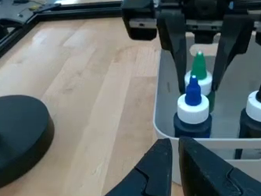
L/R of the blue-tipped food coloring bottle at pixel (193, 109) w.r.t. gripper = Right.
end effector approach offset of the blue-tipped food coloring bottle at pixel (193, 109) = 9.9 cm.
